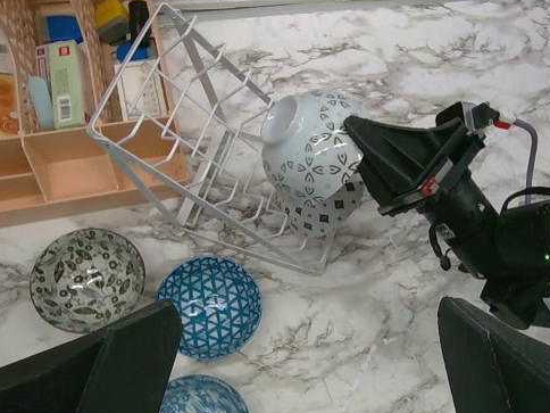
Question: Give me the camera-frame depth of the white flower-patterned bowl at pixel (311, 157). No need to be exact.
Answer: The depth of the white flower-patterned bowl at pixel (311, 157) is 39 centimeters.

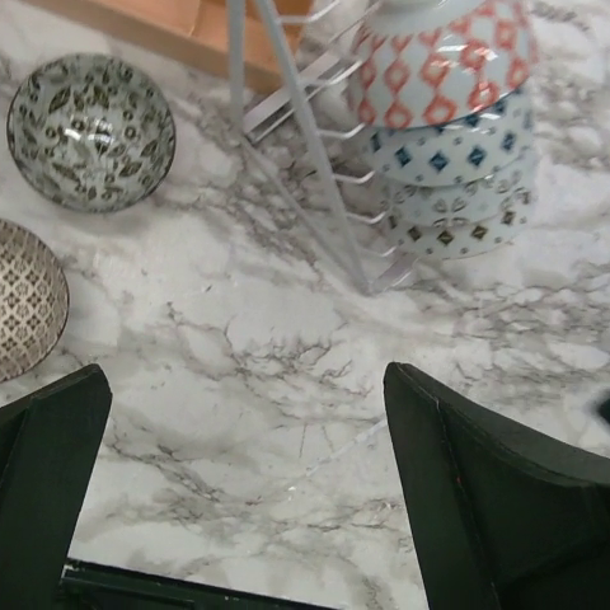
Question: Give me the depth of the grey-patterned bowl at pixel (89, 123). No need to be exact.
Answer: The depth of the grey-patterned bowl at pixel (89, 123) is 40 centimeters.

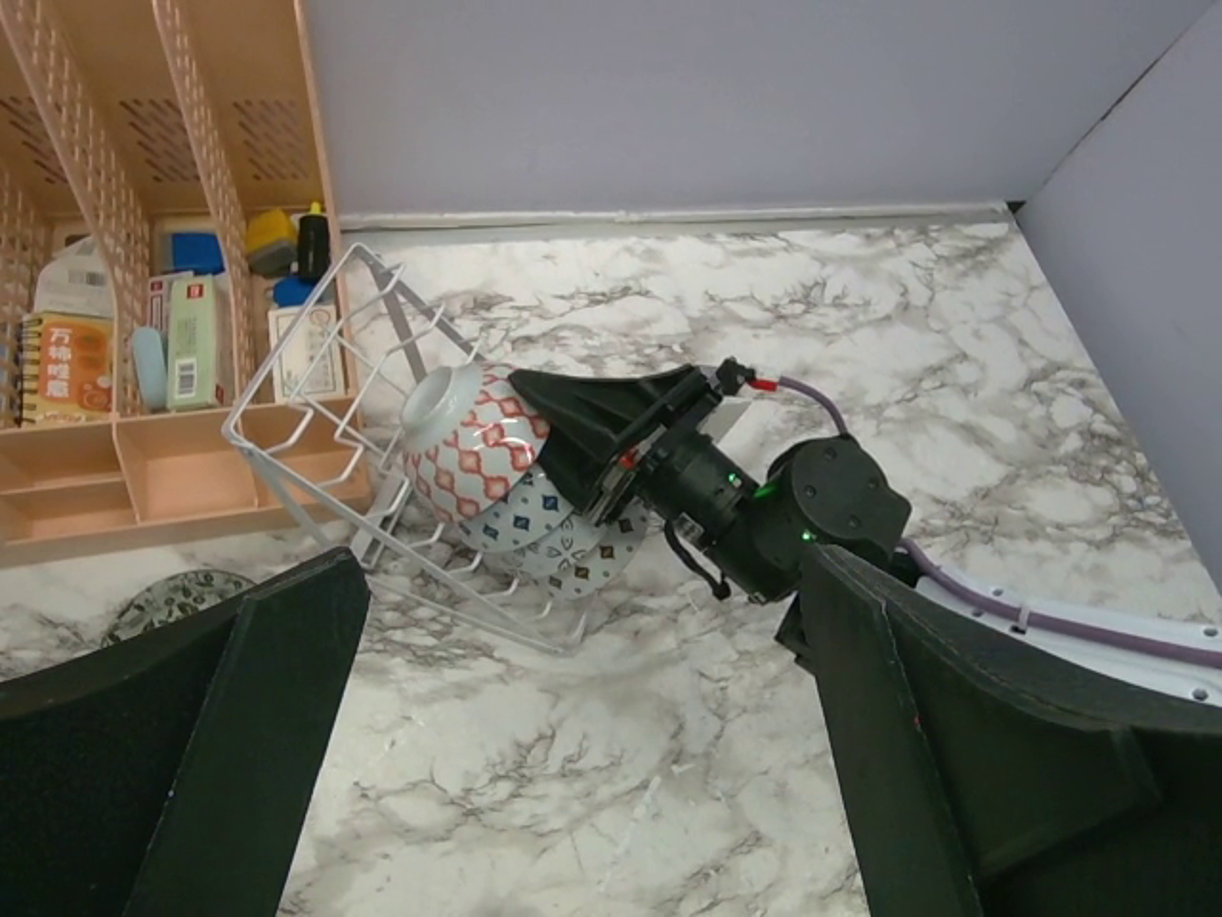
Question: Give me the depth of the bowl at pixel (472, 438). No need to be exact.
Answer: The depth of the bowl at pixel (472, 438) is 45 centimeters.

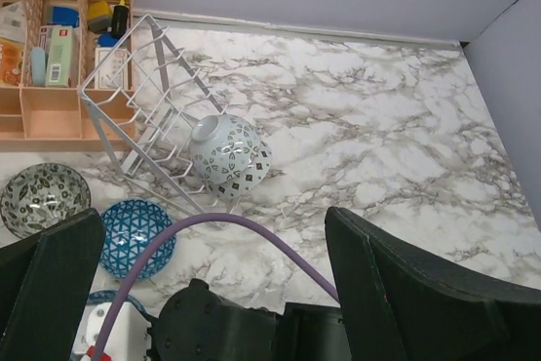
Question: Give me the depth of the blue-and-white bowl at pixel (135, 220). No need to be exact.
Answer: The depth of the blue-and-white bowl at pixel (135, 220) is 58 centimeters.

